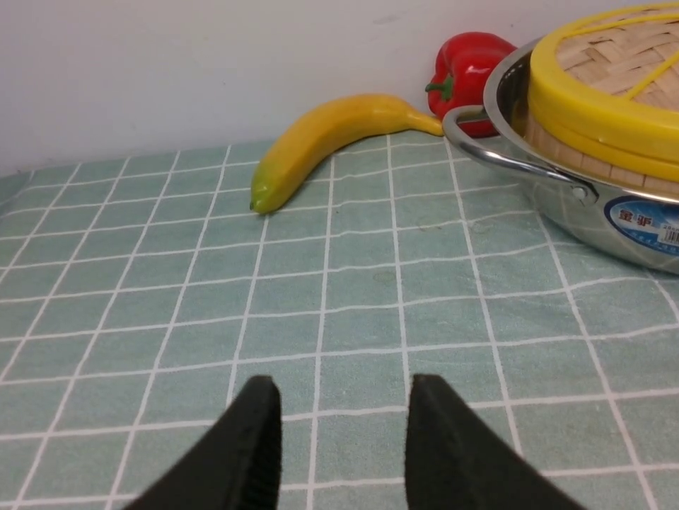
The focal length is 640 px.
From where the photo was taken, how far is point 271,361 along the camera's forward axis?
34.8 cm

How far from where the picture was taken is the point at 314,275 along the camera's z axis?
0.40 meters

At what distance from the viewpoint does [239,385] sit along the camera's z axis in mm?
336

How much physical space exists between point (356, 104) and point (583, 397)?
0.31m

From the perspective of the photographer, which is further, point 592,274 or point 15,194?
point 15,194

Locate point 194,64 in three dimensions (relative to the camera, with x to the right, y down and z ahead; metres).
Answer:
(-0.122, -0.160, 0.537)

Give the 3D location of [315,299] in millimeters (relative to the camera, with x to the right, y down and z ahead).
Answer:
(-15, 27, 385)

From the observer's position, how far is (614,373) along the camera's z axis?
312 mm

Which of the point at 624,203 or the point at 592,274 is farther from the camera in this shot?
the point at 592,274

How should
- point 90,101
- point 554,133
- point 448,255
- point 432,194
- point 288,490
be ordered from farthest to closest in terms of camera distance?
1. point 90,101
2. point 432,194
3. point 448,255
4. point 554,133
5. point 288,490

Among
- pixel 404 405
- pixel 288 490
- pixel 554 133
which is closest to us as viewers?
pixel 288 490

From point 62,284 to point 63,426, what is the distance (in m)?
0.13

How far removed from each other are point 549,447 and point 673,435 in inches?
2.08

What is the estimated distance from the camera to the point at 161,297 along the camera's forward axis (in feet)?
1.33

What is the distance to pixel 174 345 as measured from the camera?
369 mm

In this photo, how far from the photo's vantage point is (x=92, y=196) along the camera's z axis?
20.81 inches

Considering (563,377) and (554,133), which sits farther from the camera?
(554,133)

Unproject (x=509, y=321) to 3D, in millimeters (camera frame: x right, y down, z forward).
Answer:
(92, 36, 348)

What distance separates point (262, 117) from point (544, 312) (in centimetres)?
32.1

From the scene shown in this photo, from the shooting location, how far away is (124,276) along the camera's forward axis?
1.413ft

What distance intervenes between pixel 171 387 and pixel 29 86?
34.6 centimetres

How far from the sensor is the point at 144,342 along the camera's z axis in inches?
14.74

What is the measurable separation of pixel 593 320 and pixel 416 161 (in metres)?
0.21
